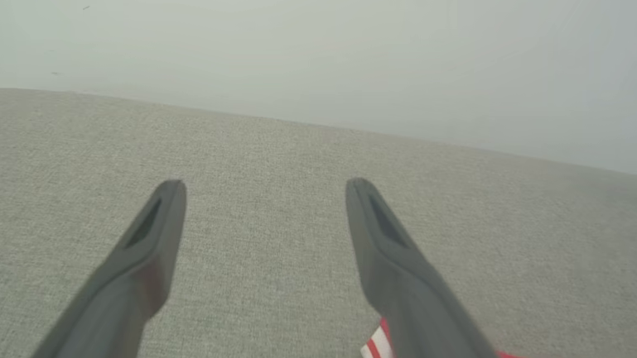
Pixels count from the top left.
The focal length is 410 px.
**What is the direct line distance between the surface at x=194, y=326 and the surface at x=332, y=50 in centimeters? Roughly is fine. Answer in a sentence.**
The surface at x=332, y=50 lies at a distance from the surface at x=194, y=326 of about 48 cm.

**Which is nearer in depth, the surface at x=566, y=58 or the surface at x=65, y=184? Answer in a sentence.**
Looking at the surface at x=566, y=58 and the surface at x=65, y=184, the camera sits closer to the surface at x=65, y=184.

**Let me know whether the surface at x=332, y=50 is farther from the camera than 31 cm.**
Yes.

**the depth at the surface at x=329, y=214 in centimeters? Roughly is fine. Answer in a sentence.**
The distance from the camera to the surface at x=329, y=214 comes out to 31 cm.

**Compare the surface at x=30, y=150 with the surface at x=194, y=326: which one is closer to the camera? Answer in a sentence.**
Looking at the surface at x=30, y=150 and the surface at x=194, y=326, what sits nearer the lens is the surface at x=194, y=326.

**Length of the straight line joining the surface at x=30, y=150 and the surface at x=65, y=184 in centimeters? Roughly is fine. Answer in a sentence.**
In the real scene, the surface at x=30, y=150 and the surface at x=65, y=184 are separated by 7 cm, point to point.

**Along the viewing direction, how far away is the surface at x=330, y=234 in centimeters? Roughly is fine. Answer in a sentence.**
The camera is separated from the surface at x=330, y=234 by 29 cm.

